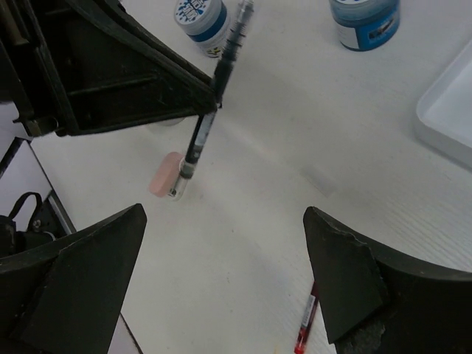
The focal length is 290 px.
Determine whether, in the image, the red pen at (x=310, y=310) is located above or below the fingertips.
Below.
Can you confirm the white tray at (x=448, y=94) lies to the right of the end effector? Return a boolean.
True
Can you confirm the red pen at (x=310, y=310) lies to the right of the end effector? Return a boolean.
True
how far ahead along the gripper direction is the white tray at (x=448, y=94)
Roughly 0.153m.
